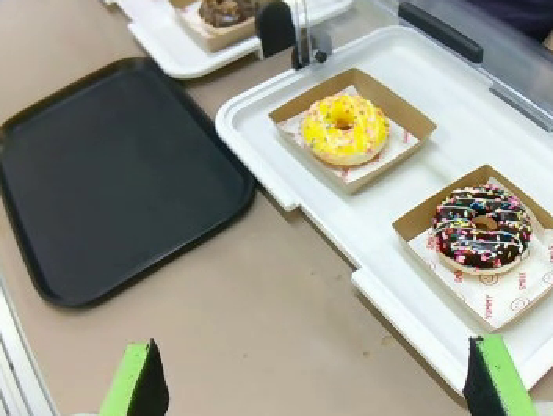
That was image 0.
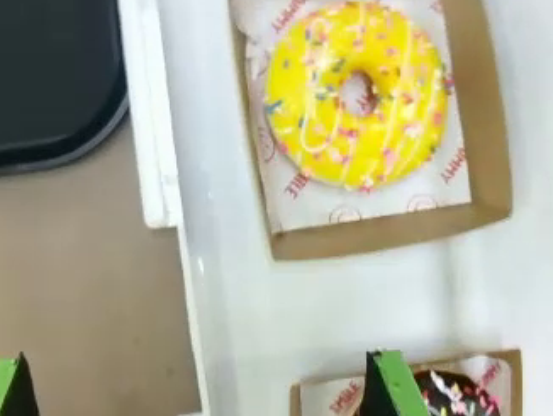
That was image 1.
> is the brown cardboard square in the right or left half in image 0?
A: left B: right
B
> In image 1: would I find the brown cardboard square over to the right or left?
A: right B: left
A
